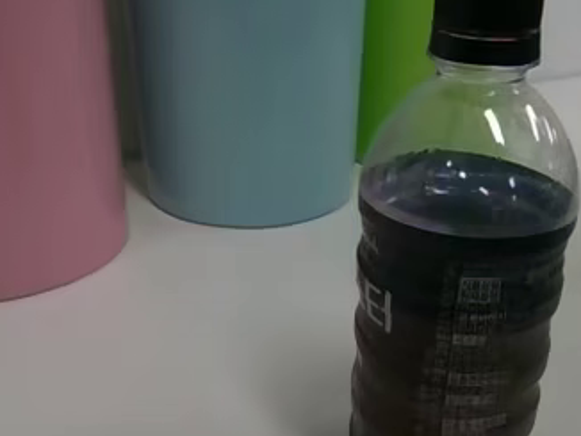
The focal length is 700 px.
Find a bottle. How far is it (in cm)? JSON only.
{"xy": [467, 216], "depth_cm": 19.6}
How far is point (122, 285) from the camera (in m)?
0.395
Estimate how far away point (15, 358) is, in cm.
33.0
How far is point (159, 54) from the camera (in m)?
0.417
